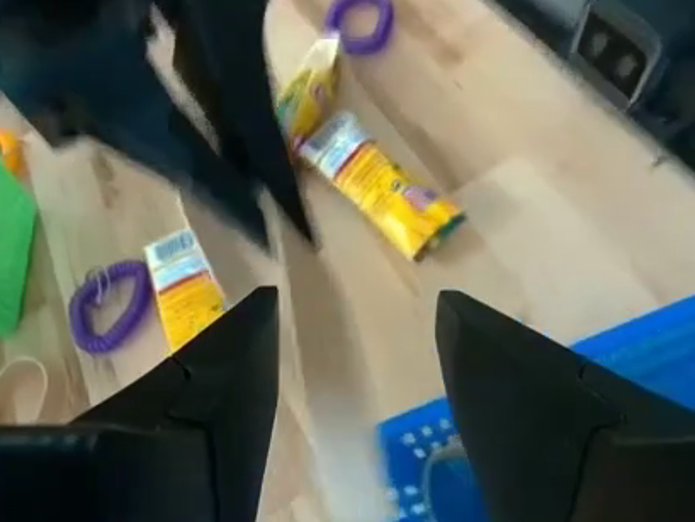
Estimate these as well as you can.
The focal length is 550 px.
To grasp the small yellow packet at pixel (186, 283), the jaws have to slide left.
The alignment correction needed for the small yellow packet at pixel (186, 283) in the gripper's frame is 7.5 centimeters left and 7.3 centimeters down.
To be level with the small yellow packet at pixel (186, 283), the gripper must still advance 16.8 centimeters.
